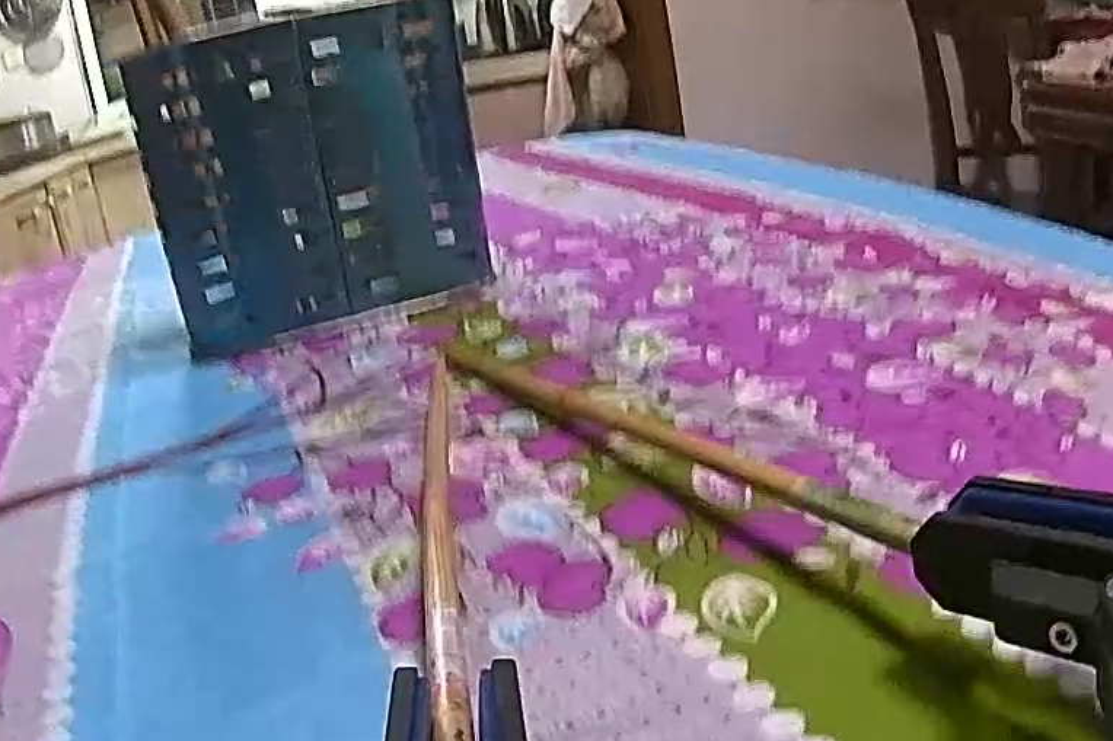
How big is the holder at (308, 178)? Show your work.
True span ~ 14.7 cm
Edges: (153, 210), (473, 130)
Span in the image = sqrt((473 - 153)**2 + (210 - 130)**2) = 330 px
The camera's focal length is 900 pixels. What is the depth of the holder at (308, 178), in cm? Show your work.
Distance = focal length * true span / span in the image = 900 * 14.7 / 330 = 40.1 cm
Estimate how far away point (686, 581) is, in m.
0.193
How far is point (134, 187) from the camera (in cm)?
304.8
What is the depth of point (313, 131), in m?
0.360
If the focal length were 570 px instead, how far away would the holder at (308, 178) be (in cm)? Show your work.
Distance = focal length * true span / span in the image = 570 * 14.7 / 330 = 25.4 cm
